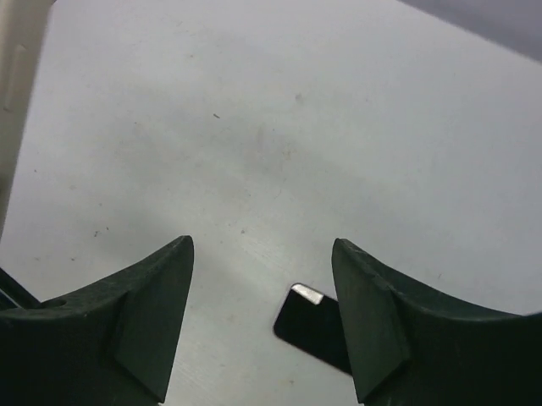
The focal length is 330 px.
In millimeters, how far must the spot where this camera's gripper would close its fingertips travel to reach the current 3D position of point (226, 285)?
292

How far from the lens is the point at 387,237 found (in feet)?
1.421

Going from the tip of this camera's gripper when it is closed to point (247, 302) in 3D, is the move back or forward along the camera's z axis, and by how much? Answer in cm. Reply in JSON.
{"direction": "forward", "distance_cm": 26.6}

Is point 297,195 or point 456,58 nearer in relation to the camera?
point 297,195

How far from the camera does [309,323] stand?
39.8cm

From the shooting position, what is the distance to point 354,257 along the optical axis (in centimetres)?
11.6

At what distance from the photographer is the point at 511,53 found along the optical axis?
1.698 feet

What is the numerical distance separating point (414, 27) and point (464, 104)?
16.0cm

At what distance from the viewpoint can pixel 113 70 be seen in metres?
0.541

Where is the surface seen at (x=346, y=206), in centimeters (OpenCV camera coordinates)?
(10.4, 0.7, 44.9)

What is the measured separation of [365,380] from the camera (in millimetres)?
100

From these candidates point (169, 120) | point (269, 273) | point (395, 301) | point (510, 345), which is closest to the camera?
point (510, 345)

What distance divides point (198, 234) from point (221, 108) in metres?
0.197

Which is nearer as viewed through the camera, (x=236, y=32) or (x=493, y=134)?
(x=493, y=134)

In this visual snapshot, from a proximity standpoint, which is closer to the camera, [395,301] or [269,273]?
[395,301]

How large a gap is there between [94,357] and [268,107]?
474mm

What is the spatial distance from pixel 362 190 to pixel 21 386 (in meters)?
0.440

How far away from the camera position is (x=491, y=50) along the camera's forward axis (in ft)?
1.711

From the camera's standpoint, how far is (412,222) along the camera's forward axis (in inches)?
17.24

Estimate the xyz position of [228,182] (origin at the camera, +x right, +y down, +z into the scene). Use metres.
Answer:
(-0.057, -0.027, 0.469)

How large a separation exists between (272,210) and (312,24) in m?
0.331

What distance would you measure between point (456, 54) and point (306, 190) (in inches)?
13.13

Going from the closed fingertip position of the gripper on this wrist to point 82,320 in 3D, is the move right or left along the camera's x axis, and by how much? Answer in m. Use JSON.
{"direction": "left", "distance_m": 0.031}

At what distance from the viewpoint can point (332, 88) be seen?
0.511 m

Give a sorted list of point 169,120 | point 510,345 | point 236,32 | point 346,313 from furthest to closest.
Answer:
1. point 236,32
2. point 169,120
3. point 346,313
4. point 510,345

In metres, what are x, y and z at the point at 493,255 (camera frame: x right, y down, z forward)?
(0.285, 0.068, 0.420)

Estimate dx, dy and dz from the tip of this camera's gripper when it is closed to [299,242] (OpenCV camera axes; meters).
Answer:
(0.042, 0.034, 0.287)
